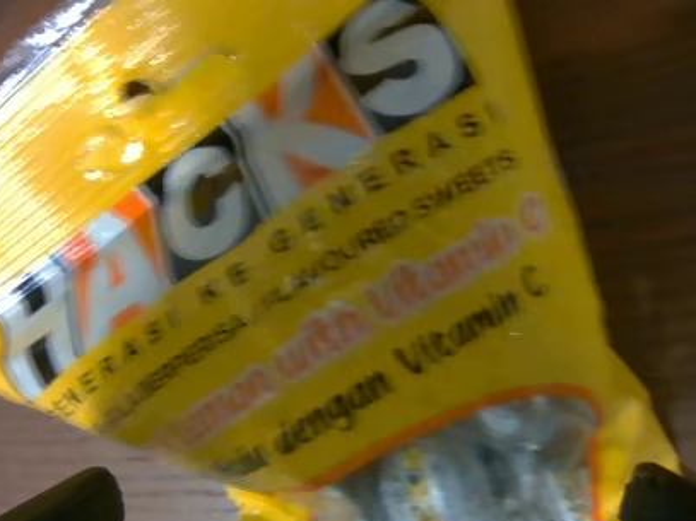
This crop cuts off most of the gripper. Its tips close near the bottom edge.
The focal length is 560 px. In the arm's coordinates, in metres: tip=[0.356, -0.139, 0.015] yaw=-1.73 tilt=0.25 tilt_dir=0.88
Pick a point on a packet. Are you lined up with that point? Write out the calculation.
Packet: pixel (223, 240)
Where the gripper would land: (366, 508)
Gap right in the picture ≈ -0.020 m
Gap up in the picture ≈ 0.046 m
Picture right, in the arm's axes = (cos(yaw), sin(yaw)) = (cos(-1.73), sin(-1.73)) = (-0.159, -0.987)
Picture up, in the arm's axes = (-sin(yaw), cos(yaw)) = (0.987, -0.159)
Move = gap right · picture right + gap up · picture up = -0.020 · (-0.159, -0.987) + 0.046 · (0.987, -0.159) = (0.049, 0.012) m
Goal = tip + move = (0.356, -0.139) + (0.049, 0.012) = (0.405, -0.127) m
Distance to move = √(0.049² + 0.012²) = 0.050 m
Lined up (within 0.02 m)? 0.050 ≥ 0.02, so no
